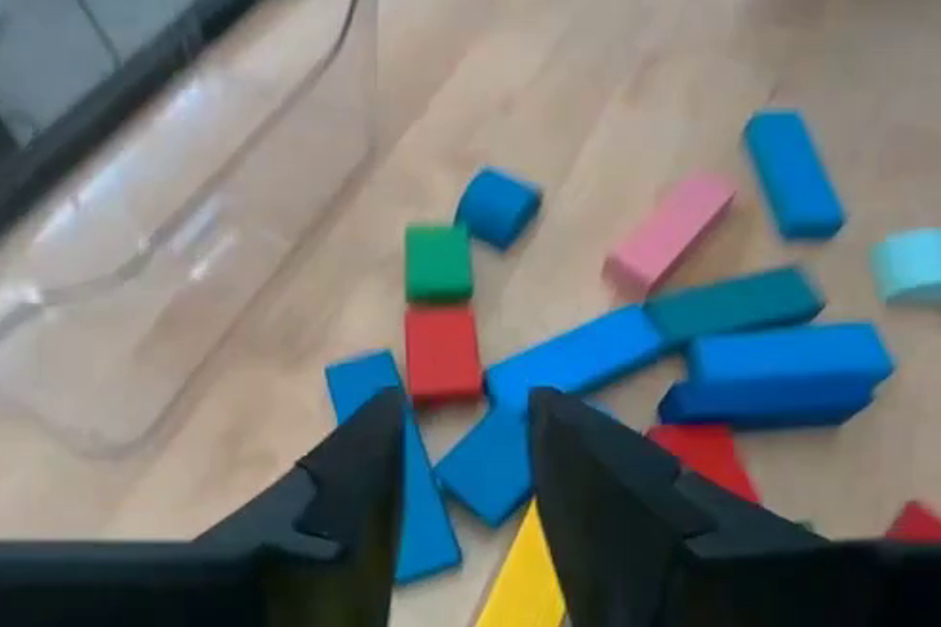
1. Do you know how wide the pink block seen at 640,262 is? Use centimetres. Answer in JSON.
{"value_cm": 2.3}
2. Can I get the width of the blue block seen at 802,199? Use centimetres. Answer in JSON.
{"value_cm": 3.0}
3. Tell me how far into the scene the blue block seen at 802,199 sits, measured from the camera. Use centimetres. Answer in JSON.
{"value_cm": 29.2}
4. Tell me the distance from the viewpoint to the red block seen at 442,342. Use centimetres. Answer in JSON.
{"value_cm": 25.4}
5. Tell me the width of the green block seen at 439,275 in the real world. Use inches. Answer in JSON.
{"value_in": 1.1}
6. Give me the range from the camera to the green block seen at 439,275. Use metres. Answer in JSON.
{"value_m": 0.271}
